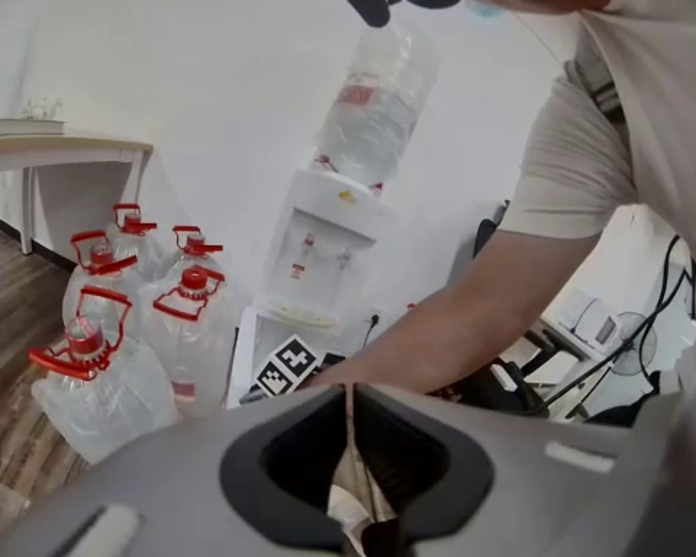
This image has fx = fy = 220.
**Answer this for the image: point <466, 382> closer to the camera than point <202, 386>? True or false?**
false

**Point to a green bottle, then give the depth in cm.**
not in the image

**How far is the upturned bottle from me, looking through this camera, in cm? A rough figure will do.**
49 cm

